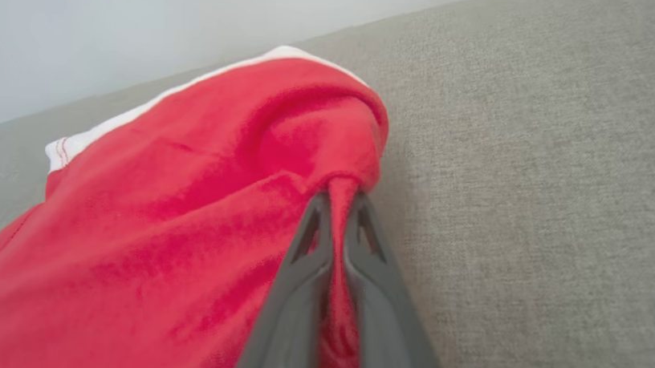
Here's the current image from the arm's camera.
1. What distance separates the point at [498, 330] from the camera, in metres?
0.117 metres
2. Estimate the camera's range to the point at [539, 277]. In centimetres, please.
12.2 centimetres
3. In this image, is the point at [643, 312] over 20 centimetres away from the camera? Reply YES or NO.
NO
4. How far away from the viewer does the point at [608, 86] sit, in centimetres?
16.5 centimetres
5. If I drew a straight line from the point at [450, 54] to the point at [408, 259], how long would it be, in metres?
0.140 metres
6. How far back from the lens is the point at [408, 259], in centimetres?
14.4 centimetres
